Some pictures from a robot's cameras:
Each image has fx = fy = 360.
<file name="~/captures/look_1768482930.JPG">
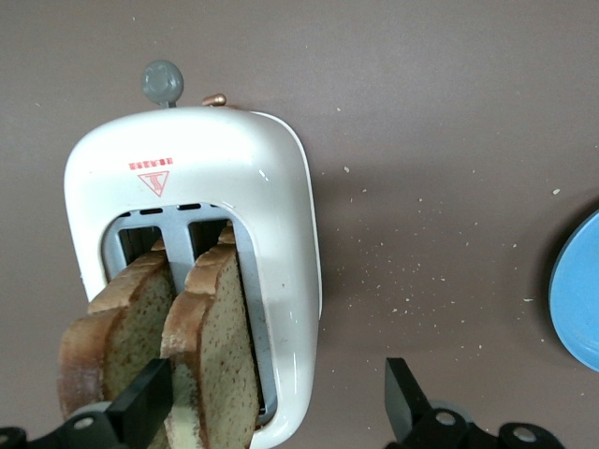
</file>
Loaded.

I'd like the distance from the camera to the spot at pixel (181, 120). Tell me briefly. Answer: The camera is 18.8 cm from the spot at pixel (181, 120).
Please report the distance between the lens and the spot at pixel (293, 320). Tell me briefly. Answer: Looks like 21.2 cm.
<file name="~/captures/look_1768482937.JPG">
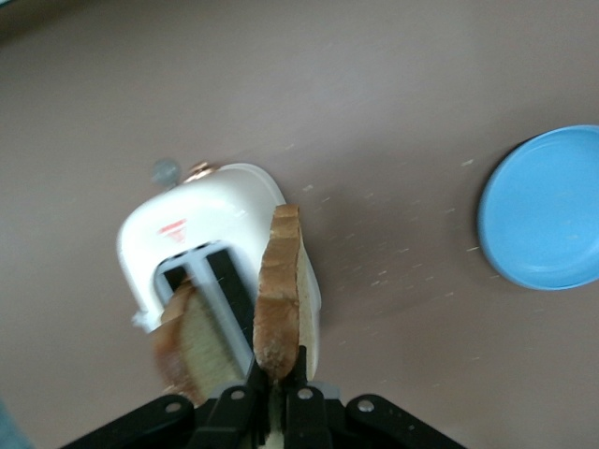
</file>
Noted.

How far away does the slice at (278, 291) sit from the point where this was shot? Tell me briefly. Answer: Approximately 13.5 cm.
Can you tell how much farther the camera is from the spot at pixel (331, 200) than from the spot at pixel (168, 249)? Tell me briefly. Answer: Approximately 15.1 cm.
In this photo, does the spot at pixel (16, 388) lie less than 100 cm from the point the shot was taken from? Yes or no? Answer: yes
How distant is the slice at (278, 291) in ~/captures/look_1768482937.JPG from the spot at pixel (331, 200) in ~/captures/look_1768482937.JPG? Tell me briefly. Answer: Around 32.7 cm, point to point.
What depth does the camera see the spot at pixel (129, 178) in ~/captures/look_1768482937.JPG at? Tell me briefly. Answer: 45.2 cm, roughly.
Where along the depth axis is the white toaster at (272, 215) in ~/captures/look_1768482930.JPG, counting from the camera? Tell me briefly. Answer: Approximately 19.6 cm.
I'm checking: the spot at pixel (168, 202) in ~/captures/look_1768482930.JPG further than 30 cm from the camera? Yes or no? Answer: no
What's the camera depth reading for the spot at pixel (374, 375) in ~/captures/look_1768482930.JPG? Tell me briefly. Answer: Estimated at 39.9 cm.
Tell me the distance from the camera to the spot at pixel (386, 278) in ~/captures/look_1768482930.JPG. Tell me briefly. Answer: Depth: 36.9 cm.
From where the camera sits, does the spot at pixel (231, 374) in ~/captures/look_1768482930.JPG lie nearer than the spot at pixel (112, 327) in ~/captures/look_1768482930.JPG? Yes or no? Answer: no
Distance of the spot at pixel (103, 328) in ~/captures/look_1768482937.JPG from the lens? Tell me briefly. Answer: The depth is 50.4 cm.
